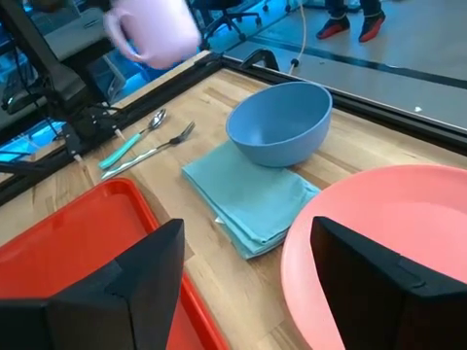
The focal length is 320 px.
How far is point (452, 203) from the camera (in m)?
0.32
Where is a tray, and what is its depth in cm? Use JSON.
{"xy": [102, 223], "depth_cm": 50.9}
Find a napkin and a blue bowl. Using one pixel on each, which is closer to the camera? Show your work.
Napkin: at (256, 195), depth ≈ 42.1 cm
Blue bowl: at (280, 121), depth ≈ 50.1 cm
Comparison: 42.1 < 50.1
Answer: napkin
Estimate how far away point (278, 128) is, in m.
0.50
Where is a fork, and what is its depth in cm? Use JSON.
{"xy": [183, 136], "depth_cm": 61.2}
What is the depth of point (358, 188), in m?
0.36
